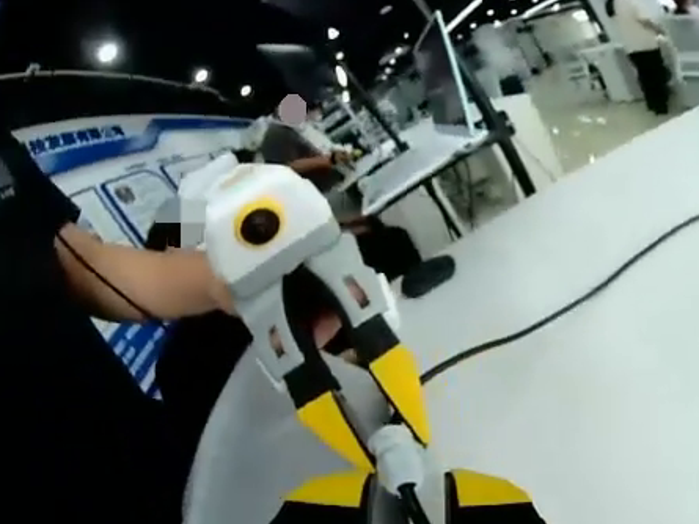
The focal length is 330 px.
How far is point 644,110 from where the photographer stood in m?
2.110

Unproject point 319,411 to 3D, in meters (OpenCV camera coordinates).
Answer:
(-0.016, 0.072, 0.150)

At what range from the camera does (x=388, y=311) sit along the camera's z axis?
174mm

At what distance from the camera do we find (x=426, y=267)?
537 millimetres

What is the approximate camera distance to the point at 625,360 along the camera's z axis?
206 mm

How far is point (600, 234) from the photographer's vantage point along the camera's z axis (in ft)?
1.156

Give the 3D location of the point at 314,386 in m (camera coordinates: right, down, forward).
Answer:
(-0.019, 0.062, 0.159)

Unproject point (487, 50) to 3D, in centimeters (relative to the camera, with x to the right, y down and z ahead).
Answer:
(195.7, -341.7, 410.9)

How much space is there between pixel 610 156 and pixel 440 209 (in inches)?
45.33

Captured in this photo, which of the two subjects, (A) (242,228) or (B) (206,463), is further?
(B) (206,463)

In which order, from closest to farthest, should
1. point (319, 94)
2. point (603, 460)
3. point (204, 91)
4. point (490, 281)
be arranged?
point (603, 460)
point (490, 281)
point (319, 94)
point (204, 91)

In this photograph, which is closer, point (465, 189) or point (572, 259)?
point (572, 259)

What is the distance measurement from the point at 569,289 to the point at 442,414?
8.13 inches

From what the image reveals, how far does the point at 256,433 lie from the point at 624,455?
0.331 meters

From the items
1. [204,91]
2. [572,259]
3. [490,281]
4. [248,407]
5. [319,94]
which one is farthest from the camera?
[204,91]

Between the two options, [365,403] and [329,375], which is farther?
[365,403]

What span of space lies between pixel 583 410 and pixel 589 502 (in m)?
0.084

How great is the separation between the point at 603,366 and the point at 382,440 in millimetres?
226

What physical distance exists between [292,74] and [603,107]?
363.9 cm

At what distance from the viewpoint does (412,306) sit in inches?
20.04

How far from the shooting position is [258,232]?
17.3cm

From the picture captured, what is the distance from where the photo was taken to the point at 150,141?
83.26 inches

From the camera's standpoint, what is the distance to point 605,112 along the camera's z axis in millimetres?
2612
